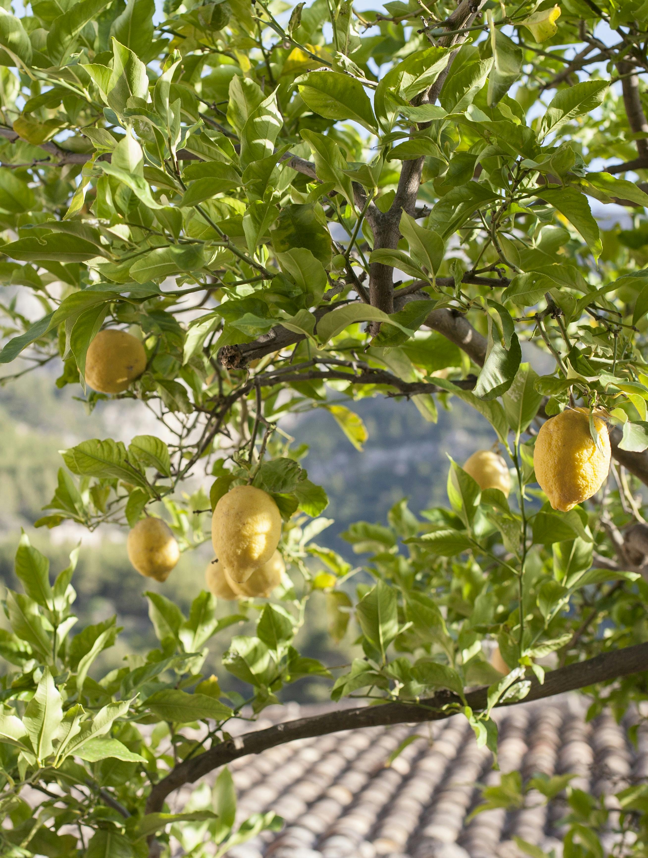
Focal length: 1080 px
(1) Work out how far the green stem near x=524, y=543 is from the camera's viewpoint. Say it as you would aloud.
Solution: one hundred fourteen centimetres
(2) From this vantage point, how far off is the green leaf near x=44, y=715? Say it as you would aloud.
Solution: ninety-five centimetres
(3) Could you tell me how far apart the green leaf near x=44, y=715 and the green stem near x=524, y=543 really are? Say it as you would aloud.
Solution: fifty-one centimetres
